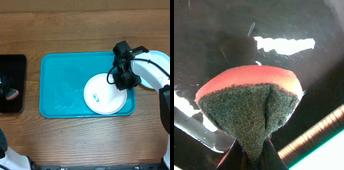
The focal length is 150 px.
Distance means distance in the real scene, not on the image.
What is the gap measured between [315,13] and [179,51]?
129 mm

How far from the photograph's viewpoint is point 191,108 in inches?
6.33

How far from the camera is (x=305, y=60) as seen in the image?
157 millimetres

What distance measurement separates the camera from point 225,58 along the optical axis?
14.5cm

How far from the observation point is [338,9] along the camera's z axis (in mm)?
141

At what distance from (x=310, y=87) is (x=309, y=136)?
0.236 feet

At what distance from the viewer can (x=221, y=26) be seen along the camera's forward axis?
13.4 cm

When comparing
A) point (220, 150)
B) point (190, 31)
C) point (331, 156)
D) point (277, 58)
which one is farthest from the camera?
point (331, 156)

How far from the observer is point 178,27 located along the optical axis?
0.13m

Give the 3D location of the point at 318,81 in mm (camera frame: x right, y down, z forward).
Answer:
(64, -4, 167)

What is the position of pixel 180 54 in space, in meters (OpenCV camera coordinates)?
(-0.072, -0.028, 0.138)

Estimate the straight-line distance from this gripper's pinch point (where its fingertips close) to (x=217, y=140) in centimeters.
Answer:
10.3

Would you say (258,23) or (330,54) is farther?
(330,54)

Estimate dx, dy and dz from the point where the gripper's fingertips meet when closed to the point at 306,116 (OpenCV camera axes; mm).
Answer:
(51, -3, 58)

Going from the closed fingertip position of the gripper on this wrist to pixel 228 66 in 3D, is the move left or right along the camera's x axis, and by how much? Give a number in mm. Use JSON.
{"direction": "left", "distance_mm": 25}

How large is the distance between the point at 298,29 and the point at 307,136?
0.13 metres

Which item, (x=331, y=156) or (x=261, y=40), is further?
(x=331, y=156)

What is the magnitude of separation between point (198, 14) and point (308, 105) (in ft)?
0.44

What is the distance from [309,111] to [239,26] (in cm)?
10.5

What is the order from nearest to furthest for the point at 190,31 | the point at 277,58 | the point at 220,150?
1. the point at 190,31
2. the point at 277,58
3. the point at 220,150

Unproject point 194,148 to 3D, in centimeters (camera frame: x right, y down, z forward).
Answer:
(-7.3, 7.1, 16.9)

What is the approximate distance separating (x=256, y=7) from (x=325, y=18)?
0.07m

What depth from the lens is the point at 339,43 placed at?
154mm

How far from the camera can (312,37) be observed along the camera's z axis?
14.8cm

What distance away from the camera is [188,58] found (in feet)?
0.46

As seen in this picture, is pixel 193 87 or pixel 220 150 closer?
pixel 193 87

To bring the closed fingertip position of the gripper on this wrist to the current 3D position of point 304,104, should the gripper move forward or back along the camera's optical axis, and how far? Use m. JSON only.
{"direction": "forward", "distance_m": 0.068}
